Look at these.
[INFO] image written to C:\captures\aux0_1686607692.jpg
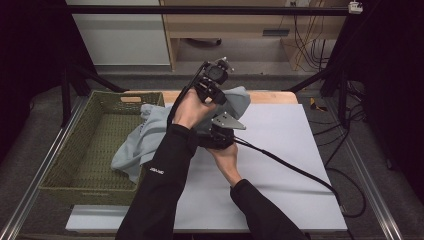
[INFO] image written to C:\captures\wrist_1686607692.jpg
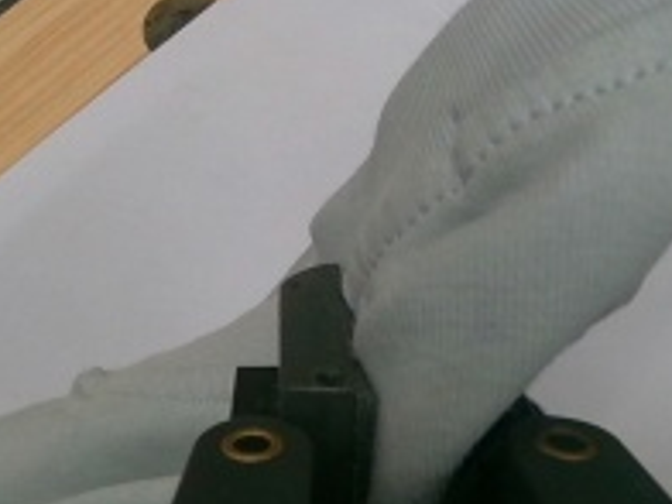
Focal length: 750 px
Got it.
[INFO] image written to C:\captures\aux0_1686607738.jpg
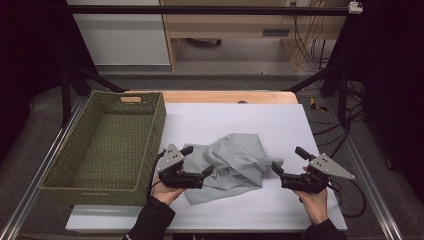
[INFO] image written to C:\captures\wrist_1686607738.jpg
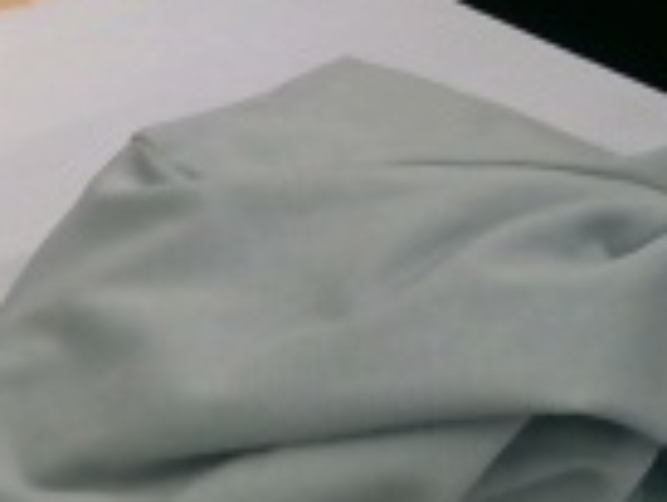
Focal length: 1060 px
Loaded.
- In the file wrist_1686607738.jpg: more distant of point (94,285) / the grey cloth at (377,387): point (94,285)
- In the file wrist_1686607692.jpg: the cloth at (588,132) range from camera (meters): 0.076
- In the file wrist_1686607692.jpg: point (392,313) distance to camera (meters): 0.084
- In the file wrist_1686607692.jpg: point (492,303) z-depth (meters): 0.078
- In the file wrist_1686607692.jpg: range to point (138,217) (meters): 0.362
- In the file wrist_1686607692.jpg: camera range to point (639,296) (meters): 0.350
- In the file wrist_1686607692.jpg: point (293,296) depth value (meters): 0.106
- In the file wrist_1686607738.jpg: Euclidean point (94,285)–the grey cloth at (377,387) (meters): 0.074
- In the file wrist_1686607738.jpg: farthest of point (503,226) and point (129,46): point (129,46)
